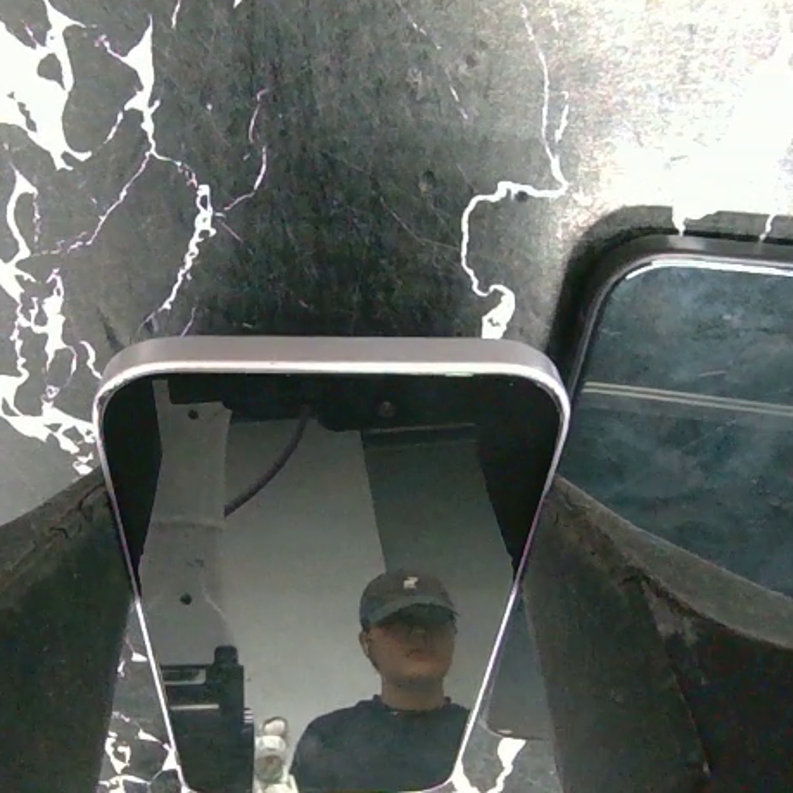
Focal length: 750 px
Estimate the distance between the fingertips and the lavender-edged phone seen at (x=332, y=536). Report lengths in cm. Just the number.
2.1
